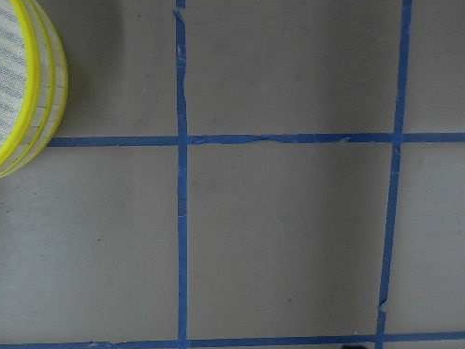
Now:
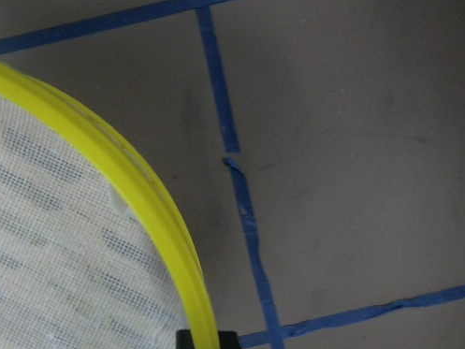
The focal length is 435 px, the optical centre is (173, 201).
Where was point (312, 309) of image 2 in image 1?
[210, 128]
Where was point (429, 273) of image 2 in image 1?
[291, 121]
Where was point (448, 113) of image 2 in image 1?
[325, 14]
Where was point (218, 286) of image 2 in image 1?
[152, 99]
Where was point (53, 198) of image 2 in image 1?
out of view
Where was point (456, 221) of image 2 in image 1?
[315, 89]
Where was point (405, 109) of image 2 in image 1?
[297, 5]
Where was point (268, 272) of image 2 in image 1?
[186, 96]
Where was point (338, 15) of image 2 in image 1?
out of view
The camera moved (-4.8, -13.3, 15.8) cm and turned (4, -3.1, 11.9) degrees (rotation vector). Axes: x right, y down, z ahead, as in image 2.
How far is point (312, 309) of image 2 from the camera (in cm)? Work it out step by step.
In image 1: (210, 128)
Lens distortion: small
With the camera's turn undone = (210, 128) rotated by (-4, 3.1, -11.9) degrees = (221, 150)
Parallax in y = 150 - 309 = -159 px
Pixels from centre = 150 - 201 = -51 px
Depth = (focal length · move down - pixels from centre · move ahead) / parallax = (435 · (-13.3) - (-51) · 15.8) / (-159) = (-5785.5 - (-805.8)) / (-159) = -4979.7 / (-159) = 31.3 cm
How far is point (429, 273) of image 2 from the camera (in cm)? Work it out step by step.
In image 1: (291, 121)
Lens distortion: small
With the camera's turn undone = (291, 121) rotated by (-4, 3.1, -11.9) degrees = (299, 126)
Parallax in y = 126 - 273 = -147 px
Pixels from centre = 126 - 201 = -75 px
Depth = (focal length · move down - pixels from centre · move ahead) / parallax = (435 · (-13.3) - (-75) · 15.8) / (-147) = (-5785.5 - (-1185)) / (-147) = -4600.5 / (-147) = 31.3 cm
